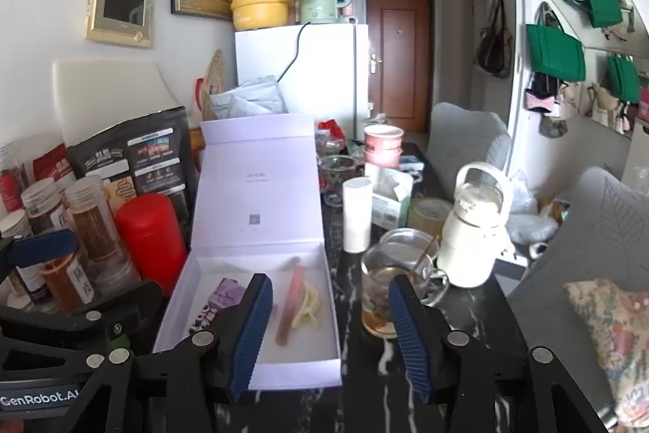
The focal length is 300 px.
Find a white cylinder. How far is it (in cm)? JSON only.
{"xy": [355, 215], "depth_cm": 50.2}
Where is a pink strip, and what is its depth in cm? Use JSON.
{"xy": [291, 304], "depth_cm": 39.3}
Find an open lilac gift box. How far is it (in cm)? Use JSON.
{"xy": [192, 282], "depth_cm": 42.7}
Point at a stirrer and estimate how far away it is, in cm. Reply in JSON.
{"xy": [424, 254], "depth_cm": 35.3}
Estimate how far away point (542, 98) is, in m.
1.436
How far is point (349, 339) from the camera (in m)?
0.366
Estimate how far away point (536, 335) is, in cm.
43.3
